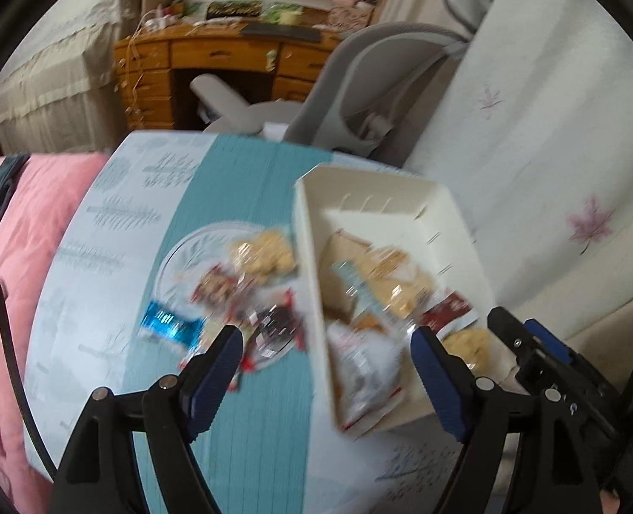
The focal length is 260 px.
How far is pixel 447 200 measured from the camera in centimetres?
38.0

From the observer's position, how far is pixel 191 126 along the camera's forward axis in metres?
1.231

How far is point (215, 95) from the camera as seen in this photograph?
46.0 cm

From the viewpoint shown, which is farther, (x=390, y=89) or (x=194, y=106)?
(x=194, y=106)

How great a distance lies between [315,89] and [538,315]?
1.540 feet

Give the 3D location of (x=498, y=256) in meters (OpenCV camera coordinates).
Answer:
(0.244, -0.002, 0.291)

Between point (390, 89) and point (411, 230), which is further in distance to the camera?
point (390, 89)

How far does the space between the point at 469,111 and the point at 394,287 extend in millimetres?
338

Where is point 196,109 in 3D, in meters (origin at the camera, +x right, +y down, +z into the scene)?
(-0.691, -0.846, 1.218)

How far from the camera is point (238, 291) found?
29.4 centimetres

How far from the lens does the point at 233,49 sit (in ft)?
2.518

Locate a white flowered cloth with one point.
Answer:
(559,186)

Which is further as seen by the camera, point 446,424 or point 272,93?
point 272,93

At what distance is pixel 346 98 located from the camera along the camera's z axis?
43.0 cm

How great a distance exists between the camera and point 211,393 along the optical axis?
7.9 centimetres

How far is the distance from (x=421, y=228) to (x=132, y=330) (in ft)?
1.564

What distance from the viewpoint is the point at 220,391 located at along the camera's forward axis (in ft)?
0.280

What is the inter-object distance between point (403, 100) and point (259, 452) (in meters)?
0.883

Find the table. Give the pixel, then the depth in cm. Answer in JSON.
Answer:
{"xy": [249, 441], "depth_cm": 23.4}

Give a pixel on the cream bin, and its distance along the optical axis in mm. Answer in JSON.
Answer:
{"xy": [308, 245], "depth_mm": 268}
